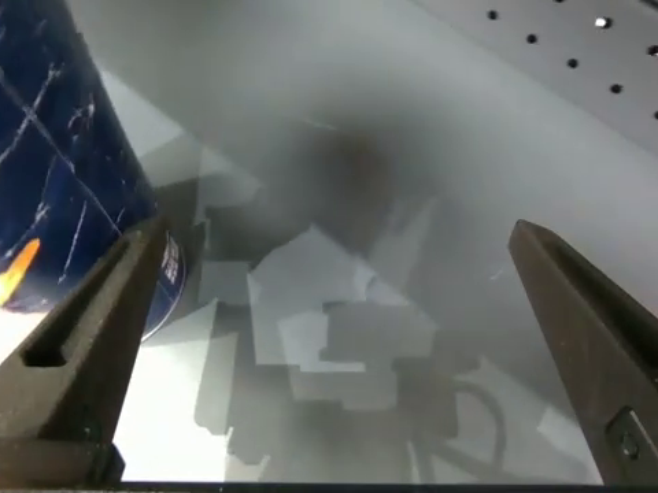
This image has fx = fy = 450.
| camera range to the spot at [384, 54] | 27.8 cm. |
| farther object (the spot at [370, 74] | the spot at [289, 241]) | The spot at [370, 74]. |
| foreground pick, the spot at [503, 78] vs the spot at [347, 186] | The spot at [347, 186]. |
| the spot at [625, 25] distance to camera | 24.3 cm. |
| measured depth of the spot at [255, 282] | 20.1 cm. |
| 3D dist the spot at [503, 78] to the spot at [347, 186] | 13.9 cm. |
